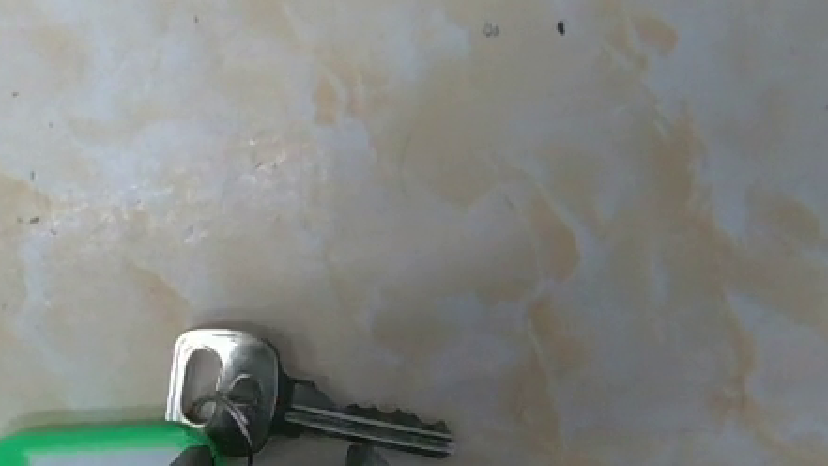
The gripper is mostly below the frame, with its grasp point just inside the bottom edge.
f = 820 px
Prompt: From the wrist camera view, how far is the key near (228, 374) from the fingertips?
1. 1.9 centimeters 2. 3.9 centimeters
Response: 1

